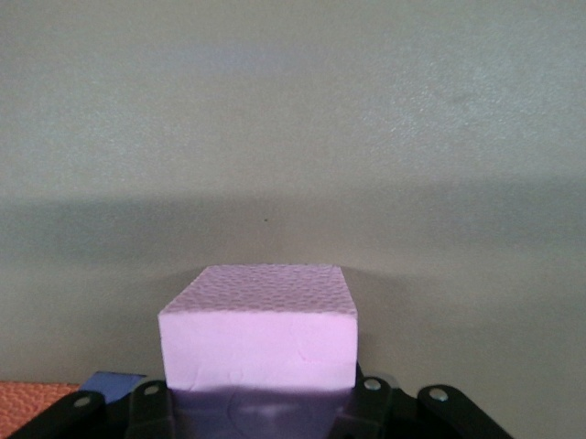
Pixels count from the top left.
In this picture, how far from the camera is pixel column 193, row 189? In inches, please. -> ~6.3 inches
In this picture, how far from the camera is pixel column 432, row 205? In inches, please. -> ~6.2 inches
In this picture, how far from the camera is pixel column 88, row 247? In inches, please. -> ~6.5 inches
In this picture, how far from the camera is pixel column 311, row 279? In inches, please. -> ~5.5 inches
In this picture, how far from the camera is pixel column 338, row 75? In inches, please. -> ~5.9 inches
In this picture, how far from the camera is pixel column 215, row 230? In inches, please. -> ~6.4 inches
